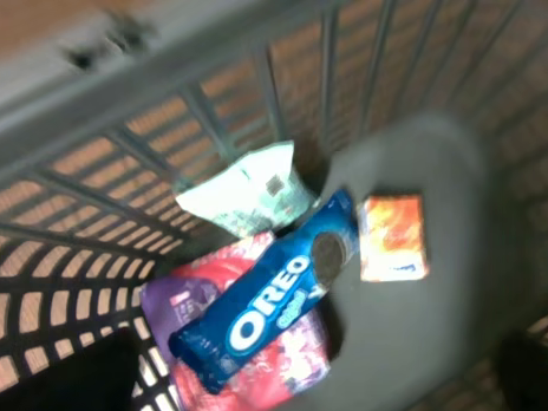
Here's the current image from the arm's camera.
Is this statement true or false: the small orange packet located at <392, 247> is not to the right of the Oreo pack located at <278, 291>?
=> false
If objects were handed over in order from the top of the image to the bottom, which of the pale green packet located at <254, 199> or the Oreo pack located at <278, 291> would be handed over last?
=> the Oreo pack
To touch the small orange packet located at <392, 247> and then the pale green packet located at <254, 199>, should the gripper travel to the left or right?
=> left
Rotating the picture 90 degrees counterclockwise, which would sit farther left, the Oreo pack located at <278, 291> or the pale green packet located at <254, 199>?
=> the pale green packet
